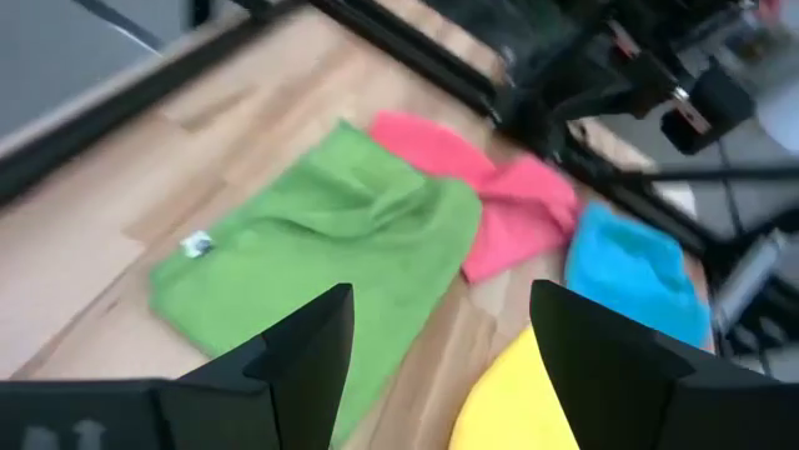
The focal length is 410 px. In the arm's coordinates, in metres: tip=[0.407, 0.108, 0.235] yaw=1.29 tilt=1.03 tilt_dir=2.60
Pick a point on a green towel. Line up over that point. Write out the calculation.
Green towel: pixel (365, 224)
Where the gripper would land: (283, 435)
Error right in the picture ≈ 0.047 m
Error up in the picture ≈ 0.195 m
Picture right, in the arm's axes = (cos(yaw), sin(yaw)) = (cos(1.29), sin(1.29)) = (0.277, 0.961)
Picture up, in the arm's axes = (-sin(yaw), cos(yaw)) = (-0.961, 0.277)
Move = error right · picture right + error up · picture up = 0.047 · (0.277, 0.961) + 0.195 · (-0.961, 0.277) = (-0.174, 0.099) m
New position = tip + move = (0.407, 0.108) + (-0.174, 0.099) = (0.233, 0.207) m
Length of the move = √((-0.174)² + 0.099²) = 0.200 m
Lined up before moving (within 0.02 m)? 0.200 ≥ 0.02, so no
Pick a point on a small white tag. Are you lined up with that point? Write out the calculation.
Small white tag: pixel (197, 244)
Where the gripper would land: (283, 435)
Error right in the picture ≈ -0.094 m
Error up in the picture ≈ 0.134 m
Picture right, in the arm's axes = (cos(yaw), sin(yaw)) = (cos(1.29), sin(1.29)) = (0.277, 0.961)
Picture up, in the arm's axes = (-sin(yaw), cos(yaw)) = (-0.961, 0.277)
Move = error right · picture right + error up · picture up = -0.094 · (0.277, 0.961) + 0.134 · (-0.961, 0.277) = (-0.155, -0.053) m
New position = tip + move = (0.407, 0.108) + (-0.155, -0.053) = (0.252, 0.055) m
Length of the move = √((-0.155)² + (-0.053)²) = 0.164 m
Lined up (within 0.02 m)? 0.164 ≥ 0.02, so no
